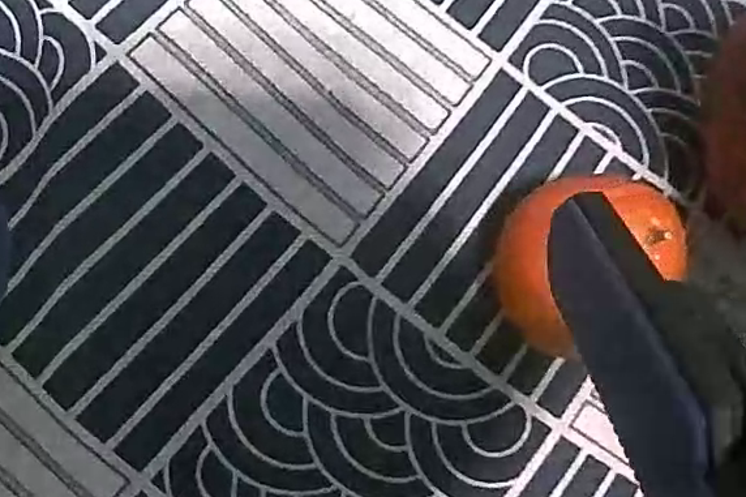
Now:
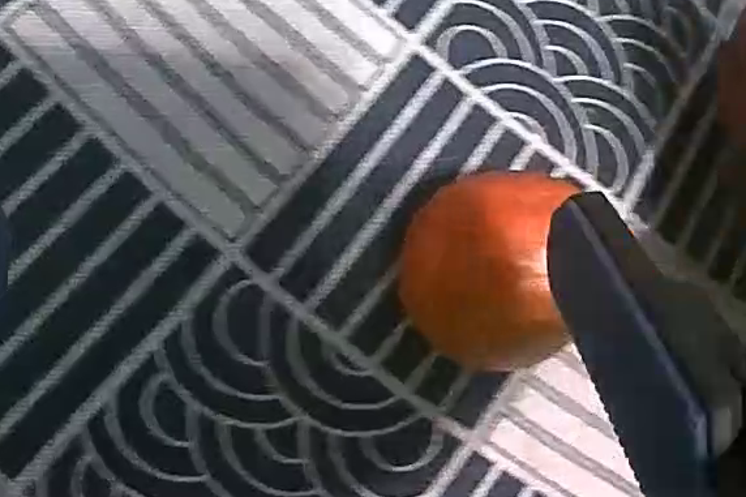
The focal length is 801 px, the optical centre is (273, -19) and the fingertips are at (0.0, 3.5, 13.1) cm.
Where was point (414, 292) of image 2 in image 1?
[506, 290]
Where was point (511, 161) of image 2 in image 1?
[592, 168]
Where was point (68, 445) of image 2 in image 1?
[190, 437]
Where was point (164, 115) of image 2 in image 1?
[275, 133]
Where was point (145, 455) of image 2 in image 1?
[261, 445]
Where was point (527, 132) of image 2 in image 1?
[606, 141]
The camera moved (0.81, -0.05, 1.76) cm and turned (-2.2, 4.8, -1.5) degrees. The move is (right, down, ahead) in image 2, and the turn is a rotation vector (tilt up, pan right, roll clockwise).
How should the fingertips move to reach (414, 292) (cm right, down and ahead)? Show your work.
Same point in image 1: (506, 290)
Lens distortion: too large to triangulate
Estimated depth ≈ 15.9 cm
Right of the camera ≈ 3.0 cm
Down from the camera ≈ 6.6 cm
Offset = (right, down, depth) - fingertips = (3.0, 6.6, 15.9) - (0.0, 3.5, 13.1) = (3.0, 3.1, 2.8) cm
Would the fingertips close on that exact spot? no
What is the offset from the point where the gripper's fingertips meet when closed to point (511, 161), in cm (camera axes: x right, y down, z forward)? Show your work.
Same point in image 1: (592, 168)
Lens distortion: too large to triangulate
Estimated depth ≈ 19.7 cm
Right of the camera ≈ 6.2 cm
Down from the camera ≈ 4.7 cm
Offset = (right, down, depth) - fingertips = (6.2, 4.7, 19.7) - (0.0, 3.5, 13.1) = (6.2, 1.2, 6.6) cm
Would the fingertips close on that exact spot? no
